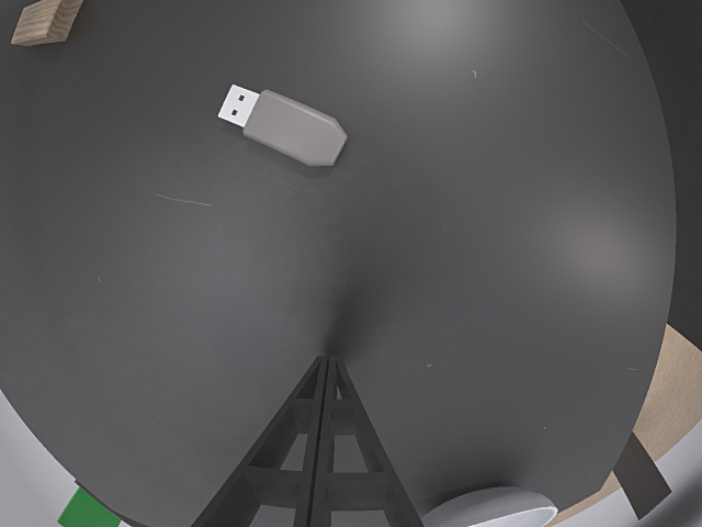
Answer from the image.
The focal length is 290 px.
[INFO] the spot at (391,459) depth estimate (centimeters): 14.1
[INFO] true distance the bowl @ (494,508) to the USB stick @ (285,125) (centimeters): 22.9
[INFO] the spot at (540,205) depth (from camera) (centimeters): 9.0
[INFO] camera depth of the bowl @ (494,508) (centimeters): 11.8
[INFO] depth to the USB stick @ (285,125) (centimeters): 7.9
[INFO] foreground pick, the spot at (194,408) vs the spot at (237,6): spot at (237,6)
